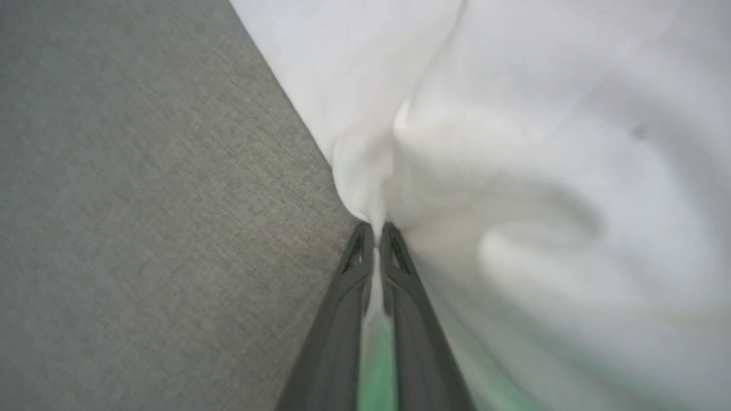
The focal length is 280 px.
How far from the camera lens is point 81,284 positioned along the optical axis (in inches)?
3.79

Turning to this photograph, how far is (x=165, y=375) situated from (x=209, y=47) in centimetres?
11.7

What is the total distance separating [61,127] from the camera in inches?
4.03

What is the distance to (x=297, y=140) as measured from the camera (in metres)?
0.097

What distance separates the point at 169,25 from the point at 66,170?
6.7 centimetres

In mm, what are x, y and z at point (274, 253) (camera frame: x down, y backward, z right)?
(16, -93, -30)

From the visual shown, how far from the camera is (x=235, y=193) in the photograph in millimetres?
95

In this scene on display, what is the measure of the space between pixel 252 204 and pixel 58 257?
3.04 inches

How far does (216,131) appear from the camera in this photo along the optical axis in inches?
3.85

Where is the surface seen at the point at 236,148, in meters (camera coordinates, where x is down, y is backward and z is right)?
(-0.019, -0.097, -0.044)

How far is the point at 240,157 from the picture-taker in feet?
0.317

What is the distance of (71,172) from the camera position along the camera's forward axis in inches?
3.96

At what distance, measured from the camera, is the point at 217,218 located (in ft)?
0.310

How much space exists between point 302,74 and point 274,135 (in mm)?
26

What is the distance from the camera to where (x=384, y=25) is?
0.107 metres

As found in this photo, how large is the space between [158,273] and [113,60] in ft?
0.275

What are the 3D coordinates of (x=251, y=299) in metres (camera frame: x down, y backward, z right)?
(0.031, -0.091, -0.037)

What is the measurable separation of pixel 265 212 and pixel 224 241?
17 mm
